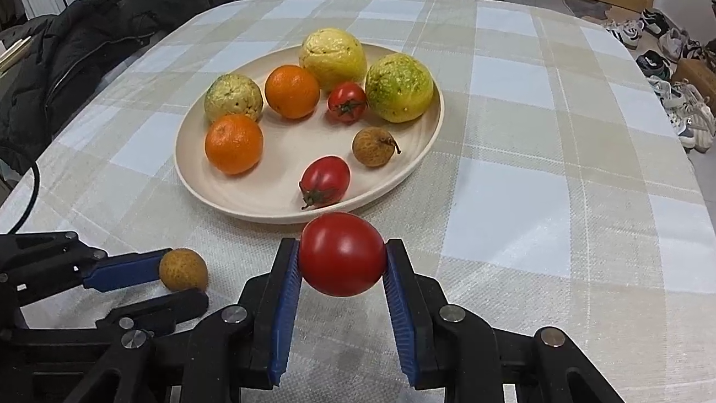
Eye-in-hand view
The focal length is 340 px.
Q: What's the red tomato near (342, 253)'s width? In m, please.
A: 0.029 metres
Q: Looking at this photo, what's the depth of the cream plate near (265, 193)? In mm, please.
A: 213 millimetres
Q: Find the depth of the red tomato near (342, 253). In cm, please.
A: 10.5 centimetres
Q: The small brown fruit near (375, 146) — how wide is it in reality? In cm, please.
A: 2.5 centimetres
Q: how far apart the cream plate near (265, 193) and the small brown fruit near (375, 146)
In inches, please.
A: 3.0 inches
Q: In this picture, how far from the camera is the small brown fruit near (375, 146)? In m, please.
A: 0.201 metres
